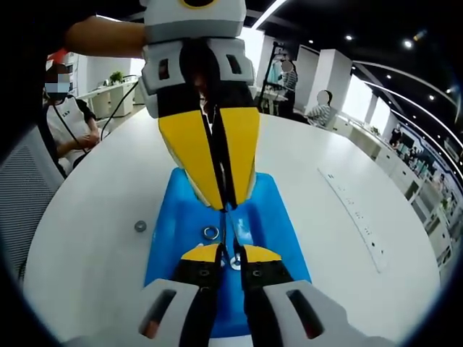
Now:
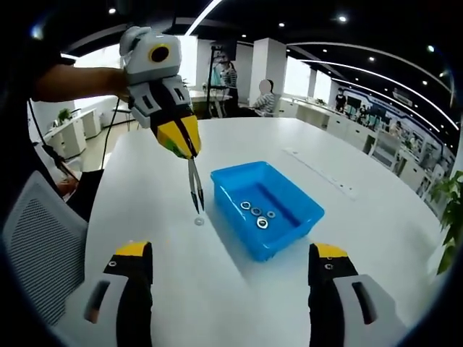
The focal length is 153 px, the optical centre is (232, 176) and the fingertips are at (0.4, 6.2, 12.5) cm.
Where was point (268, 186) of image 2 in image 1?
[262, 213]
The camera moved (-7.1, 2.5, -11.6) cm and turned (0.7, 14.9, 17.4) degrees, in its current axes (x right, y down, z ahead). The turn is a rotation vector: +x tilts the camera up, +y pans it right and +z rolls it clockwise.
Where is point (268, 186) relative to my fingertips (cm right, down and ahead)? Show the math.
In image 1: (262, 213)
Lens distortion: small
Corrected for the turn = (262, 213) rotated by (-0.7, -14.9, -17.4) degrees = (232, 209)
Parallax in x = 232 − 268 = -36 px
Pixels from centre = 232 − 232 = 0 px
Depth = (focal length × move right − pixels from centre × move ahead) ÷ parallax = (153 × (-7.1) − 0 × (-11.6)) ÷ (-36) = (-1086.3 − 0) ÷ (-36) = -1086.3 ÷ (-36) = 30.2 cm
Right of the camera ≈ 7.4 cm
Down from the camera ≈ 2.1 cm
From the fingertips = (right, down, depth) − fingertips = (7.4, 2.1, 30.2) − (0.4, 6.2, 12.5) = (7.0, -4.1, 17.7) cm
If I closed now, would that point be between the fingertips? no
